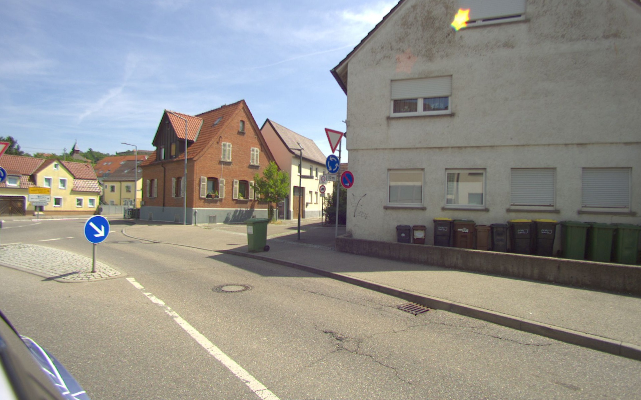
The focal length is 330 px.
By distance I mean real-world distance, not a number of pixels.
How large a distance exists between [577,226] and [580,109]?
133 inches

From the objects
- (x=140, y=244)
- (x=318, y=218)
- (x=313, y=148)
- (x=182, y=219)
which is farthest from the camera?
(x=313, y=148)

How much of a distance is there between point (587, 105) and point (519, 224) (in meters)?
3.96

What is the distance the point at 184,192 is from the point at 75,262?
15073 mm

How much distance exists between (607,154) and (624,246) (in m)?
2.57

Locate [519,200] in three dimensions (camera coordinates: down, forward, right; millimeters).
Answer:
(61, 10330, 6344)

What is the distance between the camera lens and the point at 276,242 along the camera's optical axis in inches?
559

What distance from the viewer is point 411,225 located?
36.7 feet

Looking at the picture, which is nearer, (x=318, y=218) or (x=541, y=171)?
(x=541, y=171)

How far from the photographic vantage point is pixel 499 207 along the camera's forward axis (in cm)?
1040

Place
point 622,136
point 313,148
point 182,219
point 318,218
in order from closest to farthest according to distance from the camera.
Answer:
point 622,136
point 182,219
point 318,218
point 313,148

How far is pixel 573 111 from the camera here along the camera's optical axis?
32.2 ft

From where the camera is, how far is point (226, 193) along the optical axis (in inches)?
1024

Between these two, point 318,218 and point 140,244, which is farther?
point 318,218

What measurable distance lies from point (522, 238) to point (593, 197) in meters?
2.47

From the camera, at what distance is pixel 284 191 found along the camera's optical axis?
26.9m

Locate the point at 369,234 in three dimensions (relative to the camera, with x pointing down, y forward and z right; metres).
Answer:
(1.19, 11.60, 1.89)

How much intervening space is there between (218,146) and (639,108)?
75.8ft

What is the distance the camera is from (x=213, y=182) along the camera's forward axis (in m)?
25.3

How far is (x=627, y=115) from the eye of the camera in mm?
9417

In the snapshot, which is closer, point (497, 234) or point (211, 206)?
point (497, 234)

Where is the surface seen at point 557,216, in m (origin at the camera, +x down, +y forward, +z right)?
(0.52, 9.93, 7.21)

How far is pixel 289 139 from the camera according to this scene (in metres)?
35.2
